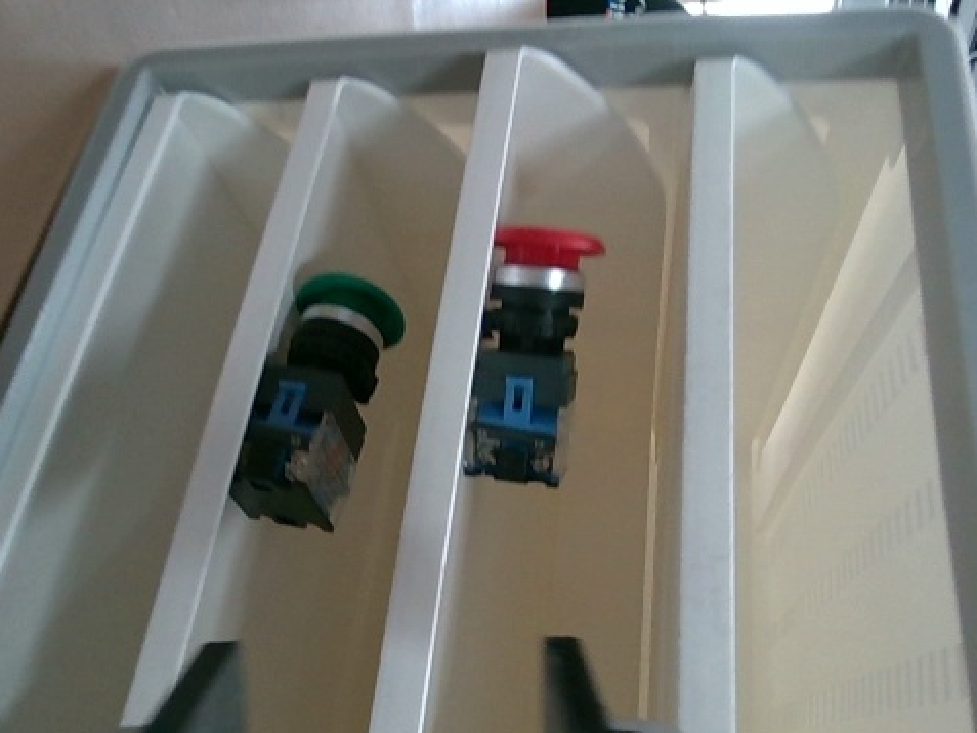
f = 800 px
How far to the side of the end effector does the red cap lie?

right by 36 millimeters

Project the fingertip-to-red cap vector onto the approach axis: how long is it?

around 81 millimeters

